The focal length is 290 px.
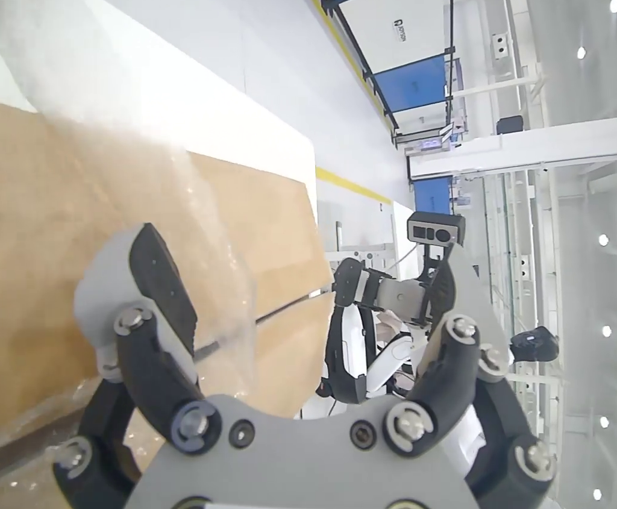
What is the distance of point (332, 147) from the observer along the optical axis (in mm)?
2615

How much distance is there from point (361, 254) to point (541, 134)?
4.71 meters

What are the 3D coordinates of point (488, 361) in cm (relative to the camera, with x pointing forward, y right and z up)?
(8.4, 5.1, -3.1)

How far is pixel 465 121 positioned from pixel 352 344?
5.18m

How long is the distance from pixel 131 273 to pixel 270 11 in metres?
2.23

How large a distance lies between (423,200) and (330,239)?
417.6 cm

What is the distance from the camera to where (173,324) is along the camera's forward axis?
86mm

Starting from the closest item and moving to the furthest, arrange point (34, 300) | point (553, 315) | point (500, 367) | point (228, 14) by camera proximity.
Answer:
point (500, 367) < point (34, 300) < point (228, 14) < point (553, 315)

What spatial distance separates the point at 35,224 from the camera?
0.10 meters

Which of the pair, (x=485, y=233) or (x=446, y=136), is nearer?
(x=446, y=136)

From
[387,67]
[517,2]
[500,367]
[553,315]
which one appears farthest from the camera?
[553,315]

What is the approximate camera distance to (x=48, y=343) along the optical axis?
0.353 ft

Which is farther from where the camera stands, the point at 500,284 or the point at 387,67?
the point at 500,284

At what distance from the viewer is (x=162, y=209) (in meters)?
0.16

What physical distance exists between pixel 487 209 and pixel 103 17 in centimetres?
704.0

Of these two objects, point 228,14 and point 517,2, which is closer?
point 228,14

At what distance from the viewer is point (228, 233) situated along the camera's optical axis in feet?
0.67

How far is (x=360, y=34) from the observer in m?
2.76

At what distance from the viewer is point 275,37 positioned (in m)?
1.74

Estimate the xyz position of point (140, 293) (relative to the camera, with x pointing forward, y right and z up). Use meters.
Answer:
(0.079, -0.047, -0.011)

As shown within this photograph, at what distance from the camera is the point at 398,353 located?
1926 mm

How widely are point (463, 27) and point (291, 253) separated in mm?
6126

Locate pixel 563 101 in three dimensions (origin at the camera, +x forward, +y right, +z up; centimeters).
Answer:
(451.4, 436.2, 259.0)
